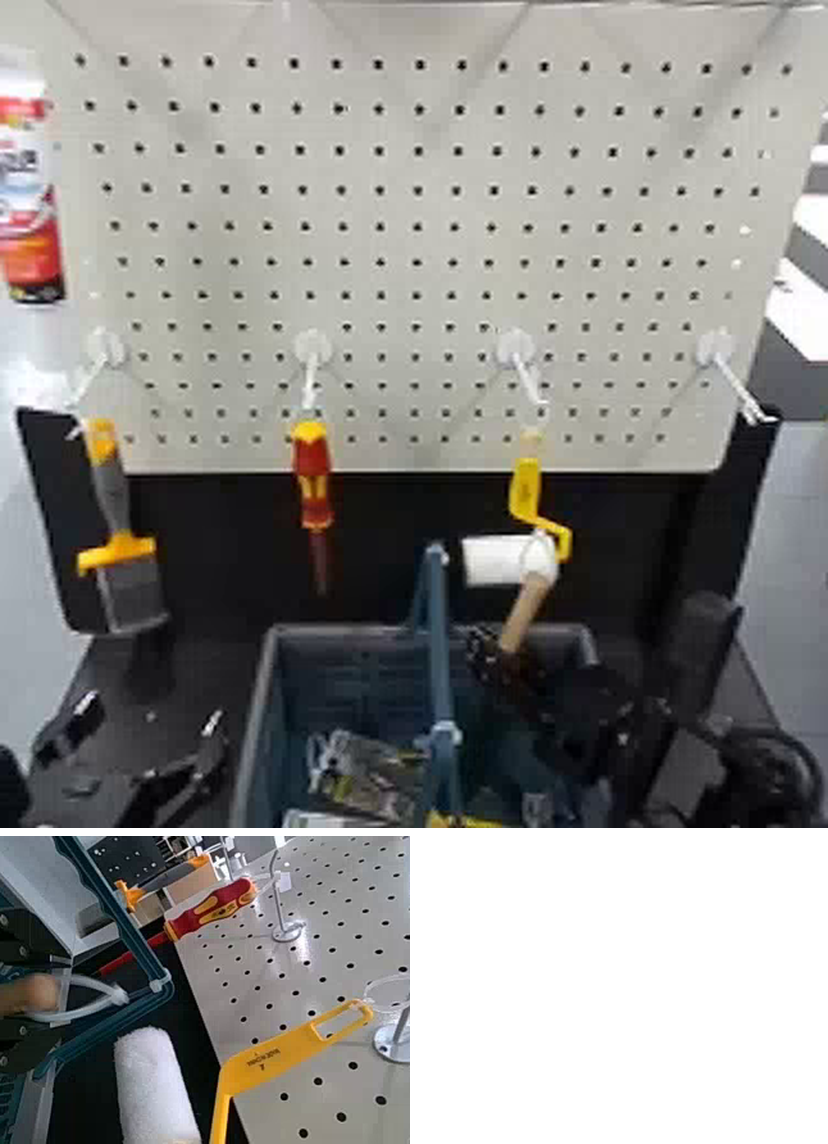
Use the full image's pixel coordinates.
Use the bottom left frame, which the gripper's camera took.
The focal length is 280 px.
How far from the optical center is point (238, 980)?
325 millimetres

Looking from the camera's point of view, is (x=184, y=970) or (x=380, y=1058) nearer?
(x=380, y=1058)

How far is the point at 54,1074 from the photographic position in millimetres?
201

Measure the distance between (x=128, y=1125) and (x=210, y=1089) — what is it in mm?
135

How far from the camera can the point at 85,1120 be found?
30.0cm

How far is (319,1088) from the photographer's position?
0.220 metres

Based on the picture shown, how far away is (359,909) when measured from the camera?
323mm

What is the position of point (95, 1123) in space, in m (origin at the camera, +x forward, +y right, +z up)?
(0.293, -0.120, -0.147)

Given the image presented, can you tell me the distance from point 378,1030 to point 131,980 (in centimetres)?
33.5

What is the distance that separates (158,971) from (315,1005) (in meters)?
0.156

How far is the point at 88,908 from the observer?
44.0 centimetres

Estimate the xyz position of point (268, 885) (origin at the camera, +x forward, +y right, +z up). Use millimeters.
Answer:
(281, 62, 104)

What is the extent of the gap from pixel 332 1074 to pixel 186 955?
0.792 ft

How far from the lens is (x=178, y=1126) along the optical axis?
145mm

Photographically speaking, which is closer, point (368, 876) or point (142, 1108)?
point (142, 1108)

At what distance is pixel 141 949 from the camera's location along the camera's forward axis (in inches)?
7.22

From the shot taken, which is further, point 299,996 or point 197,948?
point 197,948

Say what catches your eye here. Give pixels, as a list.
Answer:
- wooden handle [1, 992]
